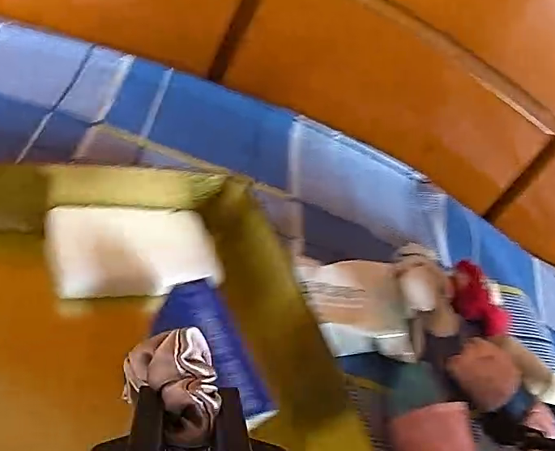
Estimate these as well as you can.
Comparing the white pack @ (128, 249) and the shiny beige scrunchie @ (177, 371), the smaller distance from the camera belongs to the shiny beige scrunchie.
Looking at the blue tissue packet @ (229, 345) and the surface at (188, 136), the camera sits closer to the blue tissue packet @ (229, 345).
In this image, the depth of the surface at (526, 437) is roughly 0.304m.
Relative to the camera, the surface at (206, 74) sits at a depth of 0.501m.
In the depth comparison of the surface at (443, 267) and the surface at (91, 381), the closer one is the surface at (91, 381).
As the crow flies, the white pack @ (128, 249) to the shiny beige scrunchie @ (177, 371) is 0.169m.
